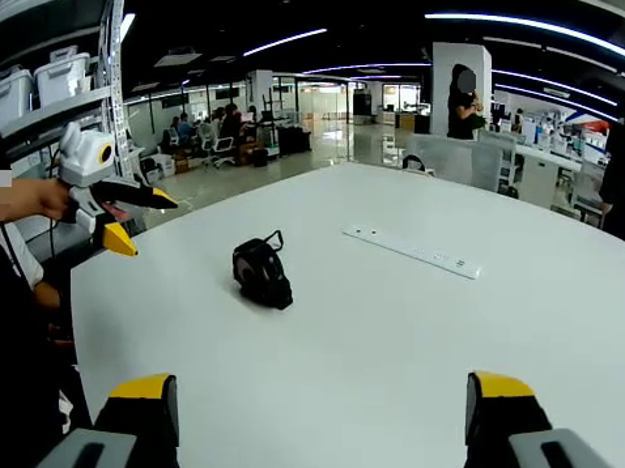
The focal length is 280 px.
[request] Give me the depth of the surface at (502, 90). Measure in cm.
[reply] I'd say 462.1 centimeters.
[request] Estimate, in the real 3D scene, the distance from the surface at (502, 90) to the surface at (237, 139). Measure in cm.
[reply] I'd say 590.3 centimeters.
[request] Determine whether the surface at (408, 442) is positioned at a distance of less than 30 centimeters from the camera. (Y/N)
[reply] Y
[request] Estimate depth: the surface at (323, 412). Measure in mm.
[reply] Maybe 239 millimeters.
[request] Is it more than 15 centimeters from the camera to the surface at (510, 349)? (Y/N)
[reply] Y
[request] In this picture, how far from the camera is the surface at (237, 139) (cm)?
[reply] I'd say 458.5 centimeters.
